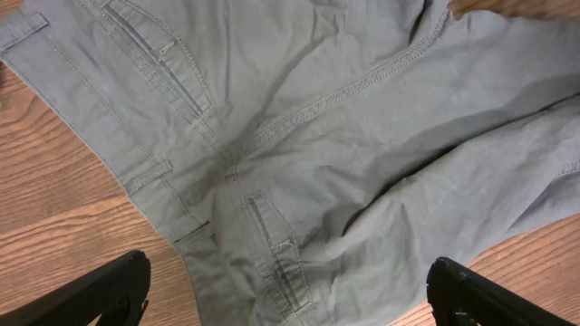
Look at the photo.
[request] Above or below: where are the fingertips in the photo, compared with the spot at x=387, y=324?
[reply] In the photo, the fingertips are above the spot at x=387, y=324.
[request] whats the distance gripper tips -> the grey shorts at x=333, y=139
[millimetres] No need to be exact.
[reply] 221 mm from the fingertips.
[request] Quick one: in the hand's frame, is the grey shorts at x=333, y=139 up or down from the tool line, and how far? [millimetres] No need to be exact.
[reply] Move the gripper 39 mm down.
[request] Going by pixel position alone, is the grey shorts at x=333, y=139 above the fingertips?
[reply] Yes.
